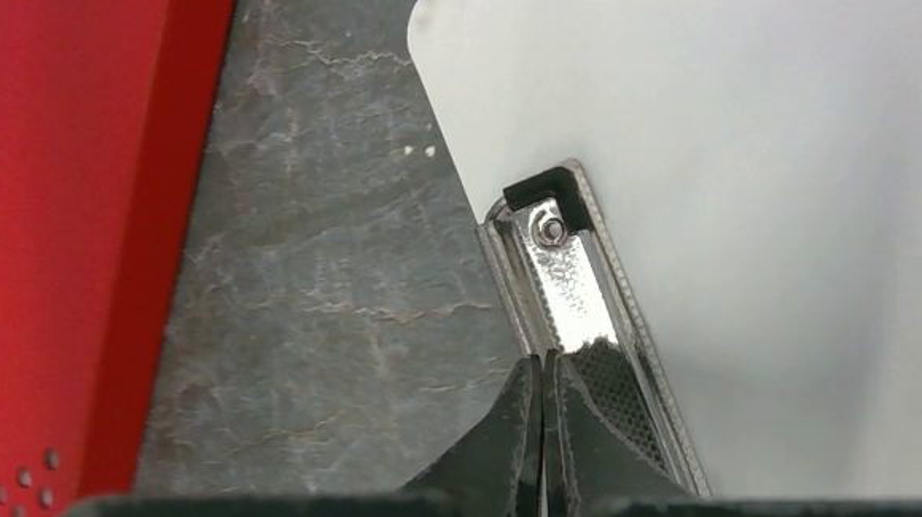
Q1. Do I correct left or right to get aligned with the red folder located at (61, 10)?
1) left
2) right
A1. 1

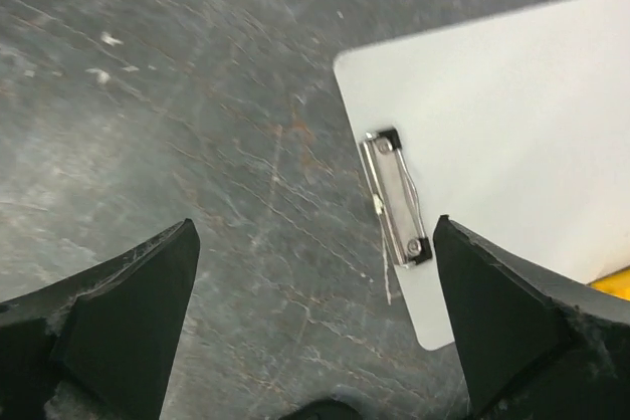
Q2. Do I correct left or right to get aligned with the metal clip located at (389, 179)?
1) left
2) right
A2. 2

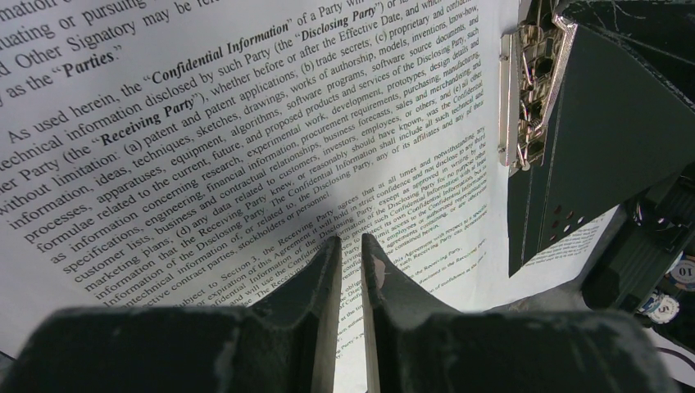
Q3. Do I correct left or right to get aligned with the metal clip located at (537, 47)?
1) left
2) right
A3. 2

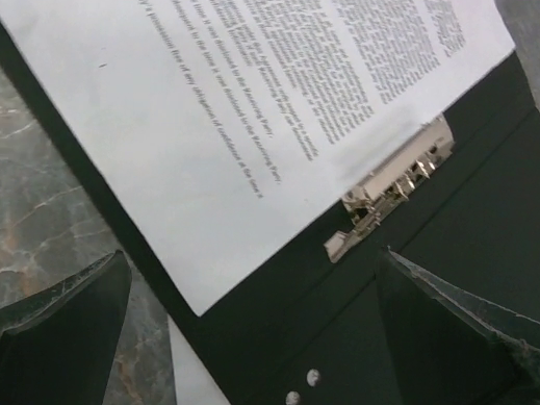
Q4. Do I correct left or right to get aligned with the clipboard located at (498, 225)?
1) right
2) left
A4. 1

